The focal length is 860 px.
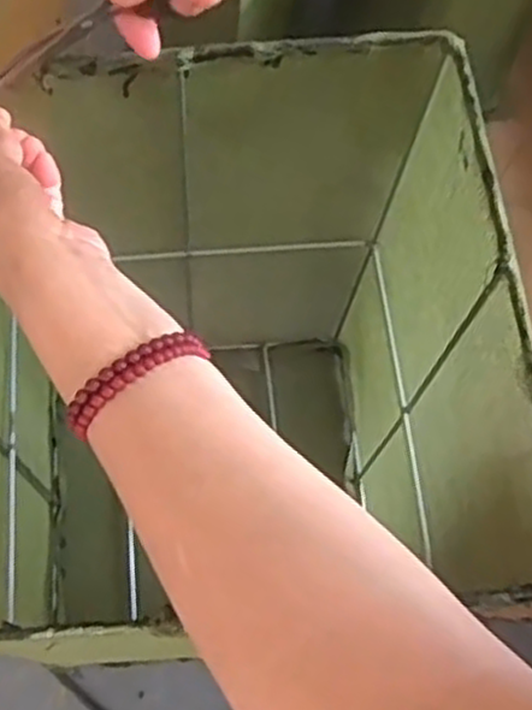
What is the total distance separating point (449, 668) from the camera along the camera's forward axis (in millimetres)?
268

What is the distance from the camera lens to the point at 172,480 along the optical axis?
306 millimetres

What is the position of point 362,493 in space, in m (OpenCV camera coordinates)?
(0.082, 0.120, 0.755)

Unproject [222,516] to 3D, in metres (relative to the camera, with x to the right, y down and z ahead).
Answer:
(-0.016, 0.055, 0.294)

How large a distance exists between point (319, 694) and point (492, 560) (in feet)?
0.622

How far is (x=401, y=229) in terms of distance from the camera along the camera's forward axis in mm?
568

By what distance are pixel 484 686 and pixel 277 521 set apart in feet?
0.258

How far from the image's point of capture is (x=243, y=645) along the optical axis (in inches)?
10.94

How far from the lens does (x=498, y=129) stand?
0.914m

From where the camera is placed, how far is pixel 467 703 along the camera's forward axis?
26.0 centimetres

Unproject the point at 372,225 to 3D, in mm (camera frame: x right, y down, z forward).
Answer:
(73, -90, 605)

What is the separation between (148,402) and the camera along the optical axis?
0.317 m

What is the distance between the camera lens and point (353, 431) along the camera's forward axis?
0.790 m

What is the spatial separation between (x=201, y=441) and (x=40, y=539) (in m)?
0.457

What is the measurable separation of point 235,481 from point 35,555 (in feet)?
1.529

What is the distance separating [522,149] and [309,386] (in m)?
0.344

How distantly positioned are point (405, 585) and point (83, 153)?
0.314 metres

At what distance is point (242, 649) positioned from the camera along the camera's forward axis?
0.912 feet
